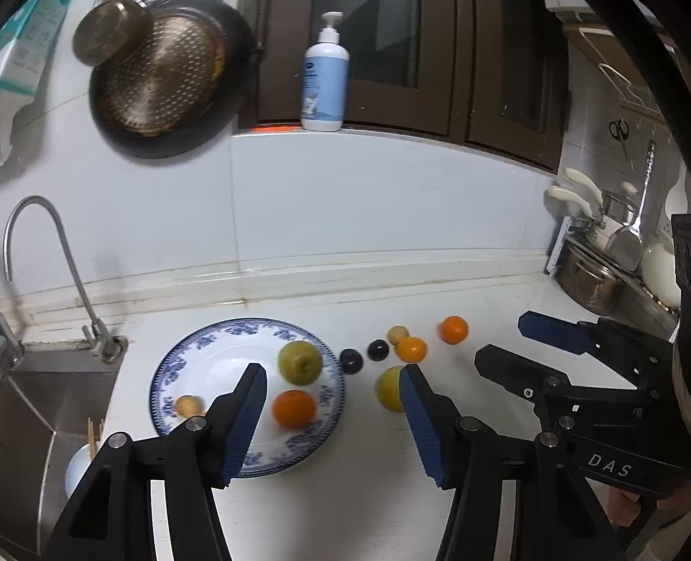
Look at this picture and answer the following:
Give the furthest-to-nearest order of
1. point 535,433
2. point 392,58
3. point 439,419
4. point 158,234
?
point 392,58, point 158,234, point 535,433, point 439,419

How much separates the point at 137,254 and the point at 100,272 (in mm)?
84

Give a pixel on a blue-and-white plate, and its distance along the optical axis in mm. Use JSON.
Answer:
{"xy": [198, 353], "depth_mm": 311}

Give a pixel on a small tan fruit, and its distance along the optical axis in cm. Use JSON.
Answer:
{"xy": [188, 405], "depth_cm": 23.2}

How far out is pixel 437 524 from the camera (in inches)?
6.63

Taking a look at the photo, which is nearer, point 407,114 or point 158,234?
point 158,234

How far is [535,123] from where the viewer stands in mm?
486

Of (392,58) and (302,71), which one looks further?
(392,58)

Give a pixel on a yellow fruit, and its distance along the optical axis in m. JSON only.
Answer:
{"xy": [389, 390], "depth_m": 0.263}

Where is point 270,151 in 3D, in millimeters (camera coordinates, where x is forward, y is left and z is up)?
(337, 97, 171)

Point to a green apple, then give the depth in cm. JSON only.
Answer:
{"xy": [300, 362], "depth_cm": 27.9}

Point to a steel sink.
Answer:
(22,399)

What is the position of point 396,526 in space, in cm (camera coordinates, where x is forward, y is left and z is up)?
(16.9, -4.6, -20.5)

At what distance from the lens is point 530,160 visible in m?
0.533

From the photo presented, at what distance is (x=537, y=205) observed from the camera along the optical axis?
1.715 feet

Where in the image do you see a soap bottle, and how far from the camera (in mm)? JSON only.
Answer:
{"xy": [325, 76], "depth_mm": 305}

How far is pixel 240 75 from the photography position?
0.822ft

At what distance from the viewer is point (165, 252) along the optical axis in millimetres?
358

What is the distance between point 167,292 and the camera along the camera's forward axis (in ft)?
1.235

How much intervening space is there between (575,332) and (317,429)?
23.1 centimetres

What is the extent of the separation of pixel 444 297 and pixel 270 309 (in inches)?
11.64

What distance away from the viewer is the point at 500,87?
1.383 ft

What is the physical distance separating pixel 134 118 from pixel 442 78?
483 mm
